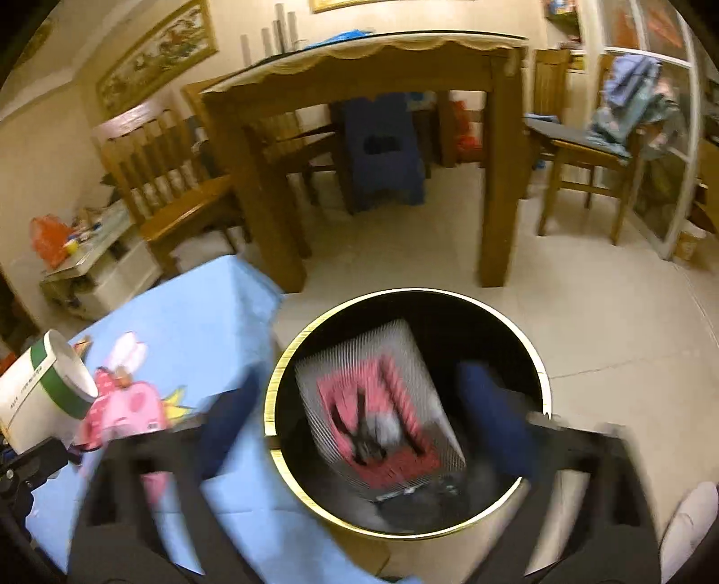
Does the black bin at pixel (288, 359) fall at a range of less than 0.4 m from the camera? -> yes
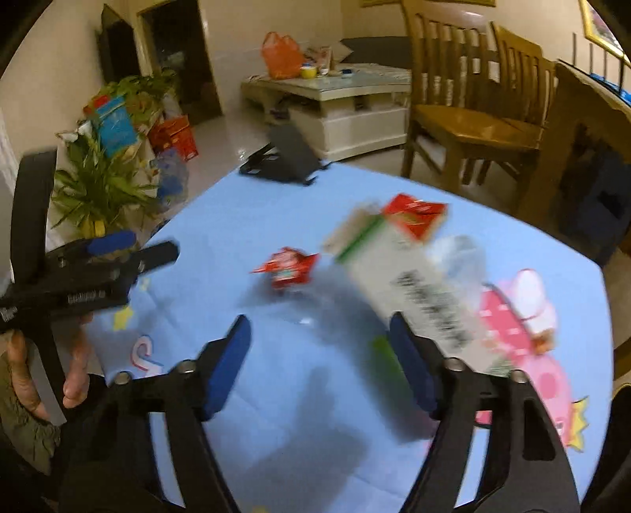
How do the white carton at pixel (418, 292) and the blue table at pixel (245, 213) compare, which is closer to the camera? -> white carton
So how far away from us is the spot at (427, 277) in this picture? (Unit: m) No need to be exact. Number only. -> 0.12
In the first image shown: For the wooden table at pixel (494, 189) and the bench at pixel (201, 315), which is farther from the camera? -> wooden table
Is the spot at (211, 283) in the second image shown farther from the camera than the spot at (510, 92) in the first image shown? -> no
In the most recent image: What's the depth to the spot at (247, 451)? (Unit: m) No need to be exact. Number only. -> 0.12
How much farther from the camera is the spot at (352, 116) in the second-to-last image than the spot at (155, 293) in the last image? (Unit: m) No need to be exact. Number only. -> 0.85
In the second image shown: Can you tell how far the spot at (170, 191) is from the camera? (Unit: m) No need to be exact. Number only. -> 1.17
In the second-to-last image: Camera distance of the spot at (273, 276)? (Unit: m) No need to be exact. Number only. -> 0.96
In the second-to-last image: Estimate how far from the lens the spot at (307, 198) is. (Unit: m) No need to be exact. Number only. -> 1.61
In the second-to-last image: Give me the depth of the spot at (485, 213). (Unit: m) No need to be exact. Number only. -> 0.71
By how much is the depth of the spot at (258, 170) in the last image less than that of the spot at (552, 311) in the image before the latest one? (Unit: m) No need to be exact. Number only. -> 0.37
